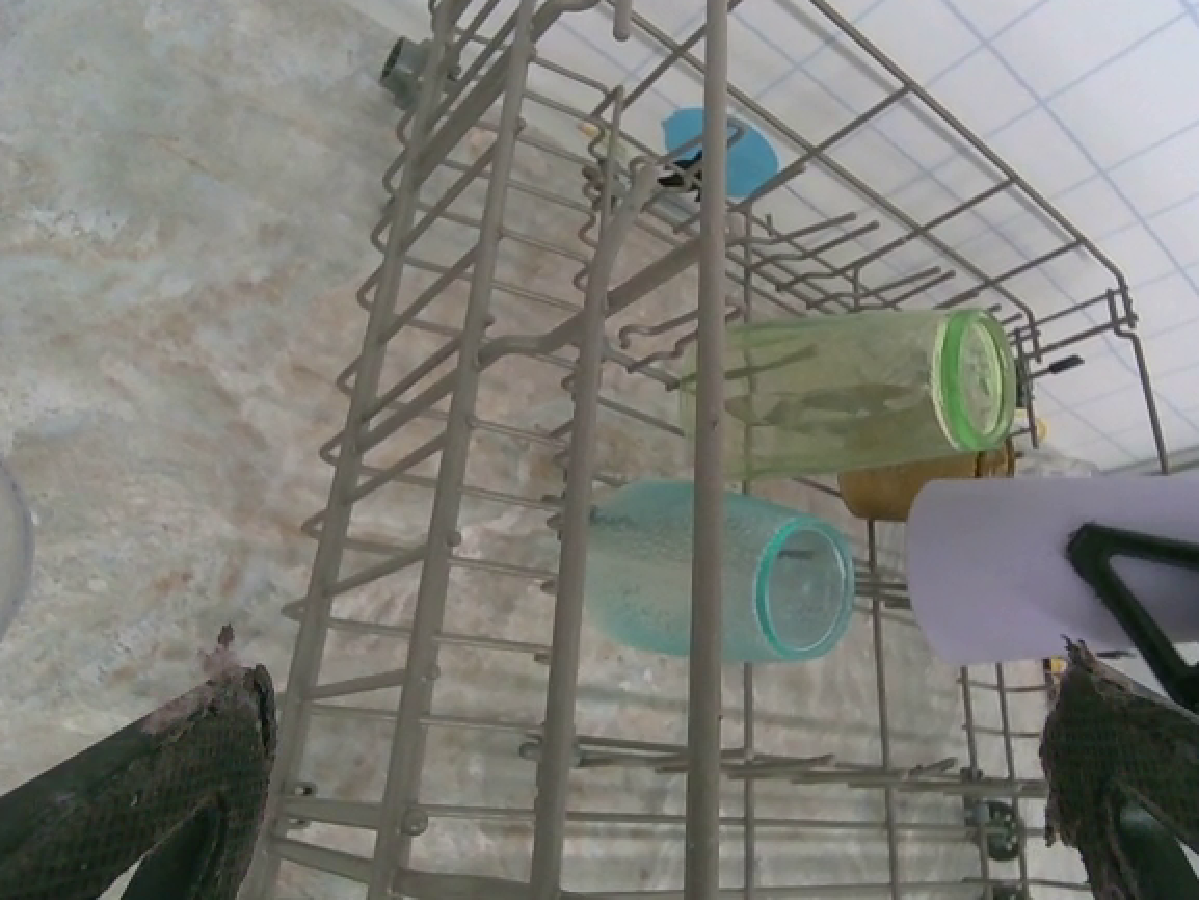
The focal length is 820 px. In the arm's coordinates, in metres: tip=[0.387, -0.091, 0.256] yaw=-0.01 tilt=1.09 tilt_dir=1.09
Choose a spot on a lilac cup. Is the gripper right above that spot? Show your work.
Lilac cup: pixel (1069, 562)
Where the gripper would land: (172, 774)
Offset right in the picture ≈ 0.269 m
Offset up in the picture ≈ 0.079 m
Picture right, in the arm's axes = (cos(yaw), sin(yaw)) = (cos(-0.01), sin(-0.01)) = (1.000, -0.010)
Picture up, in the arm's axes = (-sin(yaw), cos(yaw)) = (0.010, 1.000)
Move = offset right × picture right + offset up × picture up = 0.269 × (1.000, -0.010) + 0.079 × (0.010, 1.000) = (0.270, 0.076) m
Goal = tip + move = (0.387, -0.091) + (0.270, 0.076) = (0.657, -0.015) m
Length of the move = √(0.270² + 0.076²) = 0.280 m
Lined up (within 0.02 m)? 0.280 ≥ 0.02, so no
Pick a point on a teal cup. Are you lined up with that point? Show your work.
Teal cup: pixel (749, 576)
Where the gripper would land: (172, 774)
Offset right in the picture ≈ 0.146 m
Offset up in the picture ≈ 0.065 m
Picture right, in the arm's axes = (cos(yaw), sin(yaw)) = (cos(-0.01), sin(-0.01)) = (1.000, -0.010)
Picture up, in the arm's axes = (-sin(yaw), cos(yaw)) = (0.010, 1.000)
Move = offset right × picture right + offset up × picture up = 0.146 × (1.000, -0.010) + 0.065 × (0.010, 1.000) = (0.147, 0.064) m
Goal = tip + move = (0.387, -0.091) + (0.147, 0.064) = (0.534, -0.027) m
Length of the move = √(0.147² + 0.064²) = 0.160 m
Lined up (within 0.02 m)? 0.160 ≥ 0.02, so no
